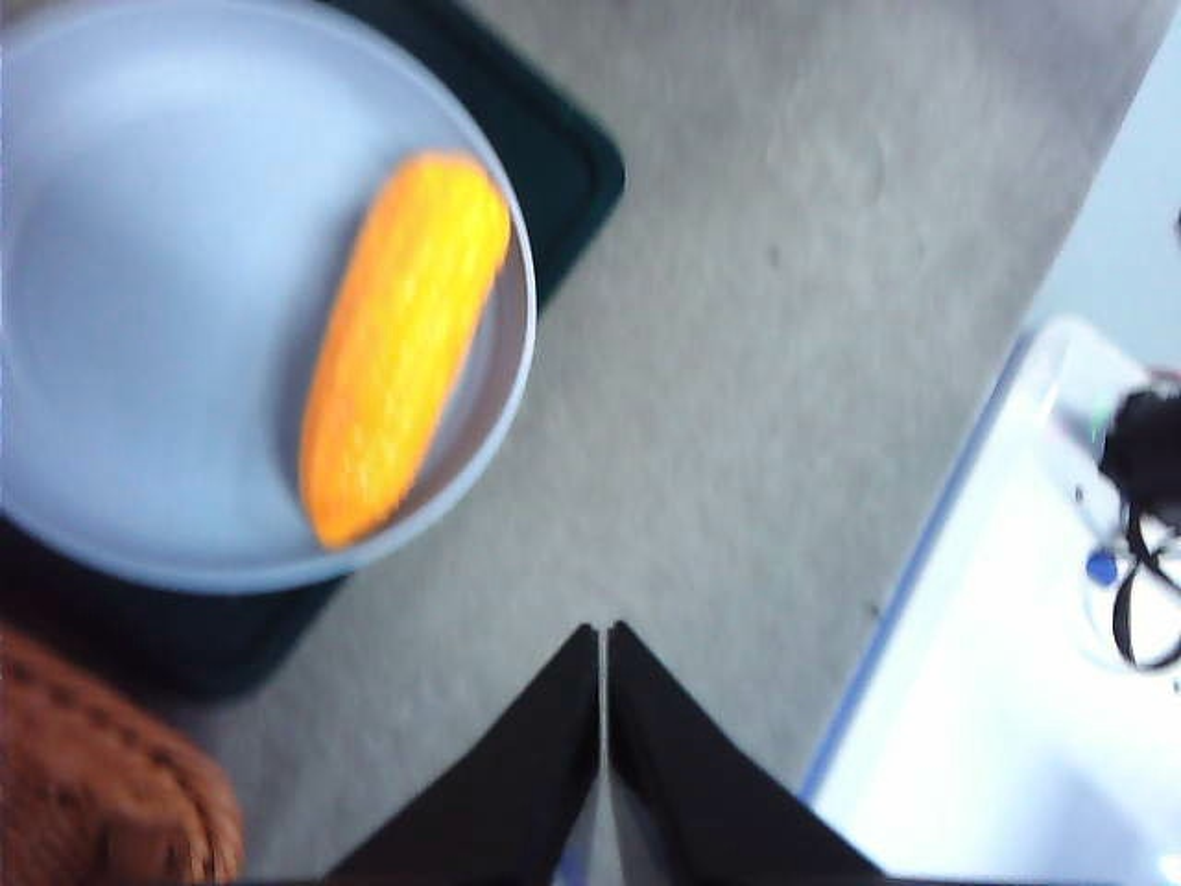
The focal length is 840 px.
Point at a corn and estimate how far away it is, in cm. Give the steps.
Pixel: (403, 340)
Edges: (319, 538), (467, 155)
Span in pixels = sqrt((467 - 319)^2 + (538 - 155)^2) = 411 px
Physical span: about 14.5 cm
Depth = focal length * physical span / span in pixels = 840 * 14.5 / 411 = 29.6 cm
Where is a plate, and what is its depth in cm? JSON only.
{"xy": [150, 277], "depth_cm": 30.4}
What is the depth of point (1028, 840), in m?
0.380
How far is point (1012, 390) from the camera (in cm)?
42.0
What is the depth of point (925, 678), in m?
0.378
